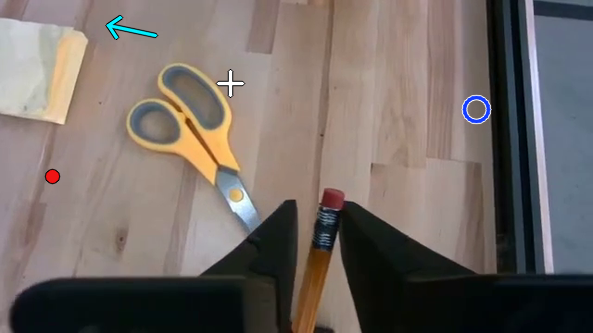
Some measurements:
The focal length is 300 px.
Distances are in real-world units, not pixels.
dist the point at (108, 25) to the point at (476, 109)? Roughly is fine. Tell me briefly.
My estimate is 13 inches.
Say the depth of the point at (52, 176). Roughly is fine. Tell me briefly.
9 inches.
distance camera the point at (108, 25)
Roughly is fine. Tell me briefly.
The depth is 10 inches.
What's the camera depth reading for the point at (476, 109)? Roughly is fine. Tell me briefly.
10 inches.
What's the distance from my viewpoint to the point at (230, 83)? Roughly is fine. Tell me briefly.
Estimated at 10 inches.
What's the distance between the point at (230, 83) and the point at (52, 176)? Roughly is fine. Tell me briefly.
Just about 6 inches.
